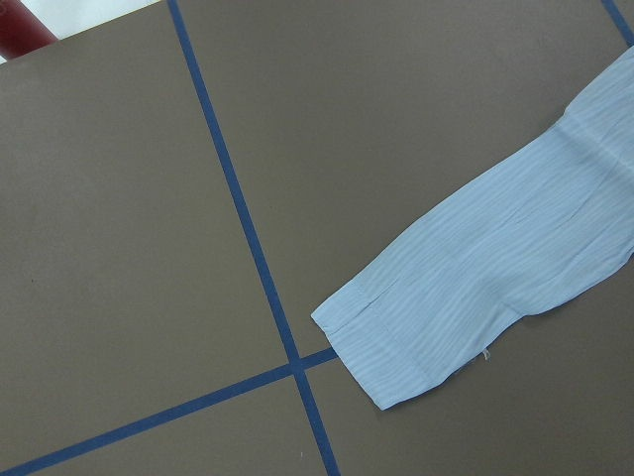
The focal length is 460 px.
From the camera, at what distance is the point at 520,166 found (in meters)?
0.41

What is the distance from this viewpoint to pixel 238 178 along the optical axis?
435 millimetres

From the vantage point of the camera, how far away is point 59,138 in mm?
459

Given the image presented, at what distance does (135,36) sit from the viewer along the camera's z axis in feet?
1.56

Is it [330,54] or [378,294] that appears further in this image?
[330,54]

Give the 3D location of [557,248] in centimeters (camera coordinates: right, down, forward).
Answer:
(20.6, 0.7, 39.6)

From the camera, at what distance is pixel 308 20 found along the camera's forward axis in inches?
18.23

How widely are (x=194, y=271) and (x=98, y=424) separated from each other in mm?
154

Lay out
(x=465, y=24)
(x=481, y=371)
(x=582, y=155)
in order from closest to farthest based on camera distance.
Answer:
(x=481, y=371), (x=582, y=155), (x=465, y=24)

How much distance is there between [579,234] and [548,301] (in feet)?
0.22

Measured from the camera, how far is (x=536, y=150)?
41.7 cm

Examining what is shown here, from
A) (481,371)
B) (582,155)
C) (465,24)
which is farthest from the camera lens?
(465,24)

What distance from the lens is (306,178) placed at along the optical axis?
42.9cm

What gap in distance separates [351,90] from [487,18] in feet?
0.50

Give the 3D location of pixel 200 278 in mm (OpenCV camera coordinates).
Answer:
(-106, 34, 418)

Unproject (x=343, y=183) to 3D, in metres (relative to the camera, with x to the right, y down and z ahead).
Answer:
(0.024, -0.052, 0.425)

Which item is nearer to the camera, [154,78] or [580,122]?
[580,122]

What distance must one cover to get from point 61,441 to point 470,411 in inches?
13.74

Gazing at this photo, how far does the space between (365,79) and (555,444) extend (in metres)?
0.36

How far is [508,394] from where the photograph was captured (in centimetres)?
37.8

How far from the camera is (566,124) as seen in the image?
1.374ft

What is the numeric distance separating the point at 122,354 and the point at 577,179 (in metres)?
0.43

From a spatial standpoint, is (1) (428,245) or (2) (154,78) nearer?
(1) (428,245)
